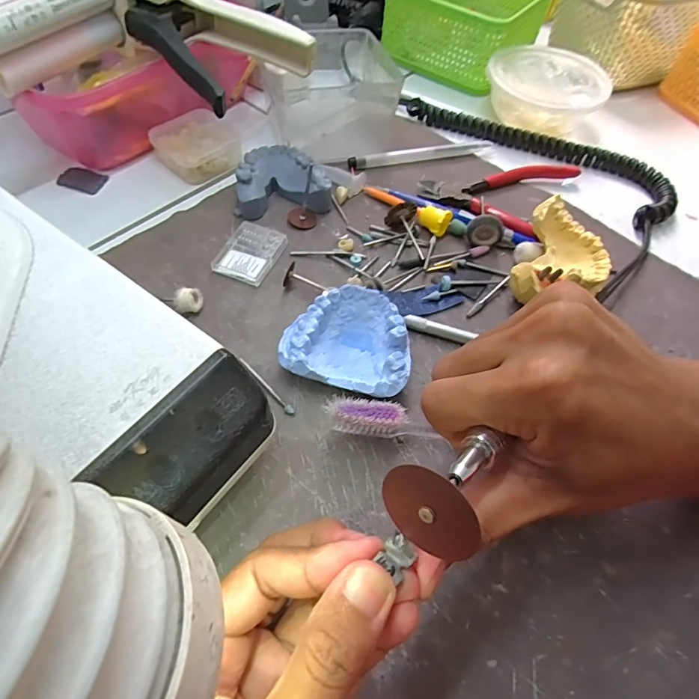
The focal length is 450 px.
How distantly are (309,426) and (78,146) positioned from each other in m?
0.275

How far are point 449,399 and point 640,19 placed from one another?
0.441 metres

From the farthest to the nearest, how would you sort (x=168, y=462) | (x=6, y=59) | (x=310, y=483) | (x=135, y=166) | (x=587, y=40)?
(x=587, y=40), (x=135, y=166), (x=6, y=59), (x=310, y=483), (x=168, y=462)

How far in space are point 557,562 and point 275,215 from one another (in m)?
0.271

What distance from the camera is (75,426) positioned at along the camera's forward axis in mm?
159

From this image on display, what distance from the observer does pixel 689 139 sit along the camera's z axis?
42.9cm

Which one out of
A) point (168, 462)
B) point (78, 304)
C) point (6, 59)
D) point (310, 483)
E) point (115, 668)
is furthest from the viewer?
point (6, 59)

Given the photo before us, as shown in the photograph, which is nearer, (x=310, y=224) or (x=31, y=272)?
(x=31, y=272)

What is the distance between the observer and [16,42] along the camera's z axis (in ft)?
0.848

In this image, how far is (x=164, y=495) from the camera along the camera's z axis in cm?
16.2

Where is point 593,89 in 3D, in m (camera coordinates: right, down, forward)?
(0.206, -0.220, 0.379)

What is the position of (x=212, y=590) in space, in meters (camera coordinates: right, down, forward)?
(-0.029, 0.051, 0.094)

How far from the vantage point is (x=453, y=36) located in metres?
0.416

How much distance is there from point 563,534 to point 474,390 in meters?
0.111

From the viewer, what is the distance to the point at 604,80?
0.384 metres

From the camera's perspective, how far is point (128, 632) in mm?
75

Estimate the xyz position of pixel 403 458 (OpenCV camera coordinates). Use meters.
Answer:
(0.028, 0.056, 0.231)

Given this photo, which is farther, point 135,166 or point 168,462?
point 135,166

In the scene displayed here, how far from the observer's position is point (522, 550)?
21.1 cm

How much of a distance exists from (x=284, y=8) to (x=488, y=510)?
0.539 m

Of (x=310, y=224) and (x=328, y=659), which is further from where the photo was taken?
(x=310, y=224)

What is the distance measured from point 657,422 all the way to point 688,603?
4.35 inches

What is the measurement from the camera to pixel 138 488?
0.157 meters
